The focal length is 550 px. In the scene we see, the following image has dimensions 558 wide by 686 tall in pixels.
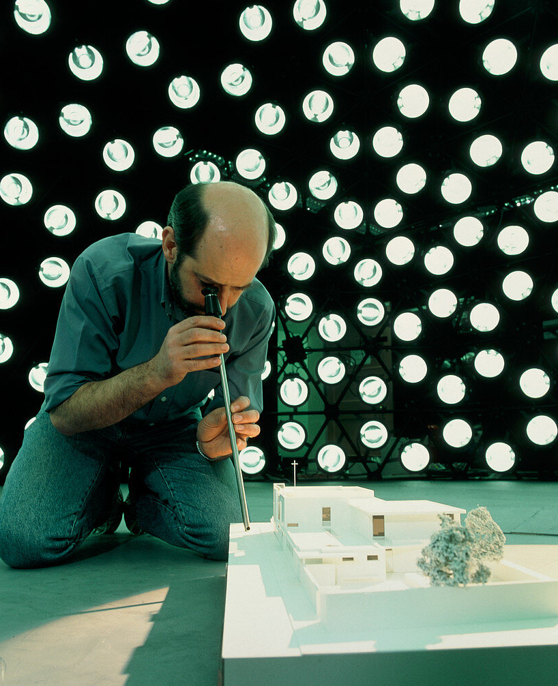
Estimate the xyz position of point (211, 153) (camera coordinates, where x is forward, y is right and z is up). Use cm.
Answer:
(442, -54, 152)

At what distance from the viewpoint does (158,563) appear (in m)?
1.63

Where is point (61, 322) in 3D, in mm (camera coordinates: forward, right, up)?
(1578, -618, 59)

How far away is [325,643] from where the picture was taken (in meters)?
0.61

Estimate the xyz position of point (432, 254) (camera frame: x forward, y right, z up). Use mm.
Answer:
(4447, 1235, 710)

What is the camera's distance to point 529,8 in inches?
152

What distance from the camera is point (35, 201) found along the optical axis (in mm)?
4031

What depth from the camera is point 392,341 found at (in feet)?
15.2

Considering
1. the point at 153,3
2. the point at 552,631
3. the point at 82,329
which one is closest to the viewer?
the point at 552,631

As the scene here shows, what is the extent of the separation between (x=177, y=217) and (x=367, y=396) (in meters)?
3.40

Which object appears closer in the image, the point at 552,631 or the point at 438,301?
the point at 552,631

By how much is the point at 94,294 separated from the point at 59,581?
771 mm

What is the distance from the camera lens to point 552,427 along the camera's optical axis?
412 centimetres

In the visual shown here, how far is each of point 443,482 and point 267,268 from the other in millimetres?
2185

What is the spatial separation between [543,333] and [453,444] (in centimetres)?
109

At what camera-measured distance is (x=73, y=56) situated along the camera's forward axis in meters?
3.99

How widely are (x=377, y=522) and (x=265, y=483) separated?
11.1 ft

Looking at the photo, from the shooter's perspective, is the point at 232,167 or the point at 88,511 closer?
the point at 88,511

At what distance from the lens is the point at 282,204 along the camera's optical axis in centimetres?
452

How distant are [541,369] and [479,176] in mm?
1551

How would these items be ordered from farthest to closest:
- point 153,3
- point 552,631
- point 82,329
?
1. point 153,3
2. point 82,329
3. point 552,631

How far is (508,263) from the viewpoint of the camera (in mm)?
4236
